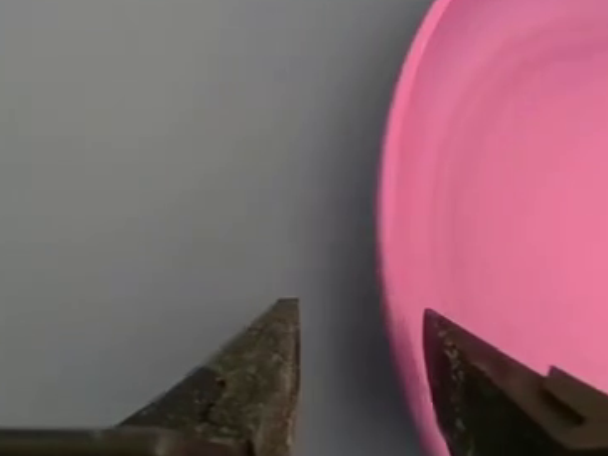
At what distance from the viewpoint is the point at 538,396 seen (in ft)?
0.22

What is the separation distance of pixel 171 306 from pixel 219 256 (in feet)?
0.05

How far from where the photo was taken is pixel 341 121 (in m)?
0.14

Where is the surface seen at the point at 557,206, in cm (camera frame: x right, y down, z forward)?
(6.7, -0.6, 14.4)

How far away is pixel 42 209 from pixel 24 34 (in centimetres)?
4.0

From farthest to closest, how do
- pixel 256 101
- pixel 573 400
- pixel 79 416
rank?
pixel 256 101, pixel 79 416, pixel 573 400

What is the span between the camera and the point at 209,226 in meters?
0.13

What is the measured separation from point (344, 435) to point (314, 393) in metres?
0.01

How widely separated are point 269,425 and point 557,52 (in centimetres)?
13.1

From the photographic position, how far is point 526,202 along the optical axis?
14.1 cm

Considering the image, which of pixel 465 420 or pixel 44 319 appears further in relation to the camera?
pixel 44 319

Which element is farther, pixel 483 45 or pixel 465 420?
pixel 483 45

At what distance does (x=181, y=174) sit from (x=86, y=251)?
27 millimetres

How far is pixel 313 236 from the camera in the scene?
13.4 centimetres

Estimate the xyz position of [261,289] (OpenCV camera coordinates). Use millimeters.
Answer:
(-10, 14, 128)

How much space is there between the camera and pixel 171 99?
128 millimetres

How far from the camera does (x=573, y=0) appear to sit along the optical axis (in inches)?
5.87

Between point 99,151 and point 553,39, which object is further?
point 553,39

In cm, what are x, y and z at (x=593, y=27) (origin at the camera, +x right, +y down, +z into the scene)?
(8.2, -5.7, 15.3)

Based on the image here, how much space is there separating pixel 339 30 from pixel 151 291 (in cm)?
8.5

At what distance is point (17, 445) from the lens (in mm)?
36

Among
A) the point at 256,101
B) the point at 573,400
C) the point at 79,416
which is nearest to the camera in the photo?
the point at 573,400

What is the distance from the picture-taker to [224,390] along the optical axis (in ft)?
0.22
